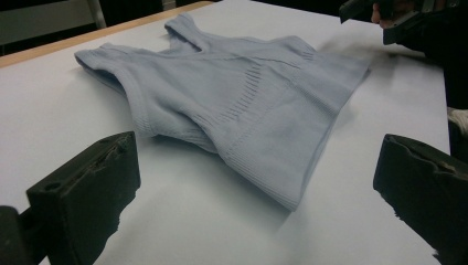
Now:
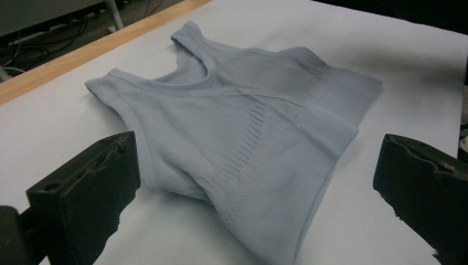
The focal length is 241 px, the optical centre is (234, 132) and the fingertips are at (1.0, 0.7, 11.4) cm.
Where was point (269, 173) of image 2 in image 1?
[269, 120]
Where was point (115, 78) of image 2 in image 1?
[107, 50]
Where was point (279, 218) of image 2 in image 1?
[282, 158]
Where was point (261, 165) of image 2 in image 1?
[260, 112]
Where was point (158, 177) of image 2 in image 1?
[152, 118]
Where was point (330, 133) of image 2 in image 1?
[327, 91]
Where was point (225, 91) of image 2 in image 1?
[221, 55]
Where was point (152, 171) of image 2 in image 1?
[146, 113]
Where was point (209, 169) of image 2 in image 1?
[206, 113]
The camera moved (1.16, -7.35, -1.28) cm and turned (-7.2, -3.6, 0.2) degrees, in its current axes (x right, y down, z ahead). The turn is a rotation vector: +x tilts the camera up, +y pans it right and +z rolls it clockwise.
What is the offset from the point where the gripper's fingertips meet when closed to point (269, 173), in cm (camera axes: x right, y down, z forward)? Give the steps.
In image 1: (269, 120)
Lens distortion: small
Corrected for the turn = (269, 120) rotated by (7.2, 3.6, -0.2) degrees = (285, 89)
Shift in y = 89 - 173 = -84 px
Pixels from centre = 89 - 132 = -43 px
Depth = (focal length * move down - pixels from centre * move ahead) / shift = (241 * (-7.35) - (-43) * (-1.28)) / (-84) = (-1771.35 - 55.04) / (-84) = -1826.39 / (-84) = 21.7 cm
Right of the camera = (x - centre x) * depth / focal length = (269 - 234) * 21.7 / 241 = 3.2 cm
Down from the camera = (y - centre y) * depth / focal length = (173 - 132) * 21.7 / 241 = 3.7 cm
Offset = (right, down, depth) - fingertips = (3.2, 3.7, 21.7) - (1.0, 0.7, 11.4) = (2.2, 3.0, 10.3) cm
If I closed now, would that point be between the fingertips? no
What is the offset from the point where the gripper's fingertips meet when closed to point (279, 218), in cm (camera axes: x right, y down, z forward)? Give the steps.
In image 1: (282, 158)
Lens distortion: small
Corrected for the turn = (282, 158) rotated by (7.2, 3.6, -0.2) degrees = (298, 128)
Shift in y = 128 - 218 = -90 px
Pixels from centre = 128 - 132 = -4 px
Depth = (focal length * move down - pixels from centre * move ahead) / shift = (241 * (-7.35) - (-4) * (-1.28)) / (-90) = (-1771.35 - 5.12) / (-90) = -1776.47 / (-90) = 19.7 cm
Right of the camera = (x - centre x) * depth / focal length = (279 - 234) * 19.7 / 241 = 3.7 cm
Down from the camera = (y - centre y) * depth / focal length = (218 - 132) * 19.7 / 241 = 7.0 cm
Offset = (right, down, depth) - fingertips = (3.7, 7.0, 19.7) - (1.0, 0.7, 11.4) = (2.7, 6.3, 8.3) cm
If I closed now, would that point be between the fingertips? no
